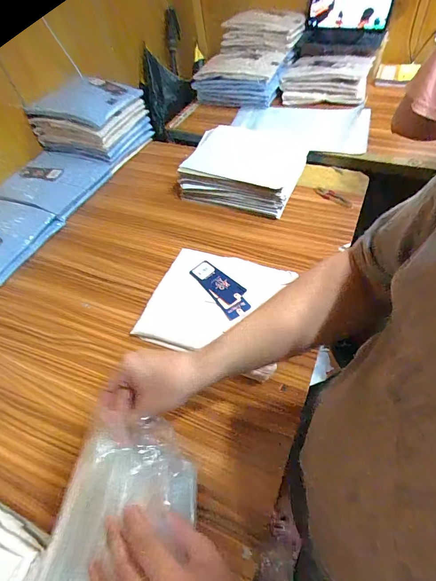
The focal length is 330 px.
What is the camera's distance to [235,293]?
1.976 ft

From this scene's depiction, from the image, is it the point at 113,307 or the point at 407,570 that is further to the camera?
the point at 113,307

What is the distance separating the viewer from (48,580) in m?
0.34

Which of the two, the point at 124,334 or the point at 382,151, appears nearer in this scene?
the point at 124,334

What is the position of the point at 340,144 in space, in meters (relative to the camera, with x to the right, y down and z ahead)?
(0.390, -0.465, 1.063)

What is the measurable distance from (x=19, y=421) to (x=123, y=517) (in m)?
0.30

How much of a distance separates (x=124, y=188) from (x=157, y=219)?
0.504ft

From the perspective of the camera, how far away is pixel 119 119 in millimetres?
883

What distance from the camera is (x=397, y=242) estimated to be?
31.3 cm

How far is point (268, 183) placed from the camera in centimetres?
112.1

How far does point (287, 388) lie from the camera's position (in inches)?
20.78

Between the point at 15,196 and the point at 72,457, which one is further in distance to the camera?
the point at 15,196

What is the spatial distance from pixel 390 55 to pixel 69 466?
1.48 meters

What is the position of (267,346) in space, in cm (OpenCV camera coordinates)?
(5.7, 6.4, 38.1)

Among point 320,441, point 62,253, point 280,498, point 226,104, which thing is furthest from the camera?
point 226,104

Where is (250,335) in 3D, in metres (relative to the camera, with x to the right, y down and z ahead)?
(0.037, 0.052, 0.382)

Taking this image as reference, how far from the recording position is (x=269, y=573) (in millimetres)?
393

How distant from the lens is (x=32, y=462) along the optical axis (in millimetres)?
491

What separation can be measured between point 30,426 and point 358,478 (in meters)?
0.48

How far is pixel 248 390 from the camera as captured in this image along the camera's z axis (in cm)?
53.3

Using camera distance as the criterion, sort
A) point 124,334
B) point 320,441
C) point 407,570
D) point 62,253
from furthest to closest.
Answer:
point 62,253
point 124,334
point 320,441
point 407,570

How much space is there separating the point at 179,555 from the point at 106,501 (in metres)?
0.09

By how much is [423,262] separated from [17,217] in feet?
2.65
